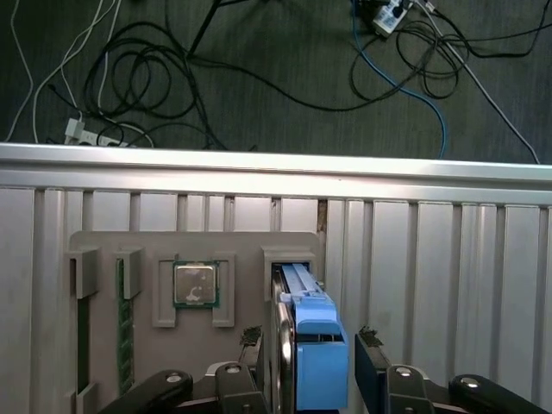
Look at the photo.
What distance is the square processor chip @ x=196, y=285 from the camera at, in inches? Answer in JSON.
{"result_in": 10.6}
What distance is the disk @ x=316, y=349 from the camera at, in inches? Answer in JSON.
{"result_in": 5.3}
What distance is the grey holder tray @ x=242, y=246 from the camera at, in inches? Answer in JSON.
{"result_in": 11.1}
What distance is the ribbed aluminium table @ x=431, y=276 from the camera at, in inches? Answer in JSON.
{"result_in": 11.7}
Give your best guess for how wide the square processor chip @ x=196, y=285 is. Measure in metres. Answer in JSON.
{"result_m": 0.035}
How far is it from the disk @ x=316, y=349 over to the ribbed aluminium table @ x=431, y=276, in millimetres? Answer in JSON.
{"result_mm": 205}
